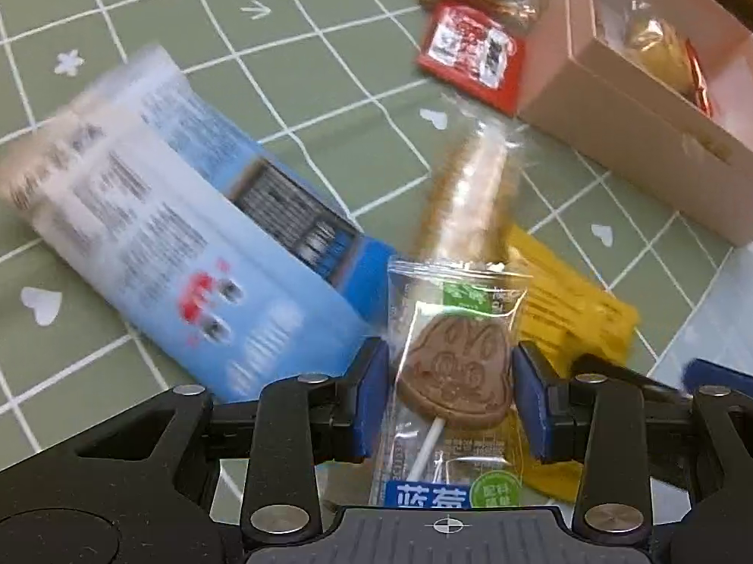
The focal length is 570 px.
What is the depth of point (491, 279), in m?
0.16
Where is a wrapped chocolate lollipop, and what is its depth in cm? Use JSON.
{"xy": [455, 371], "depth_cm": 14.4}
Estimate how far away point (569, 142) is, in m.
0.33
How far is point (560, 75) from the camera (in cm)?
28.9
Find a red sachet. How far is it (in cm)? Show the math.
Location: (474, 52)
Opposite edges: (428, 28), (520, 78)
Size in pixels = sqrt((520 - 428)^2 + (78 - 28)^2) = 105 px
Physical size: about 6.3 cm
Distance = focal length * physical size / size in pixels = 570 * 6.3 / 105 = 34.2 cm
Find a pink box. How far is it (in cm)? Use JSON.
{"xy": [664, 95], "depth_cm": 28.6}
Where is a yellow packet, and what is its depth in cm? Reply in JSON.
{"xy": [566, 314], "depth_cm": 24.8}
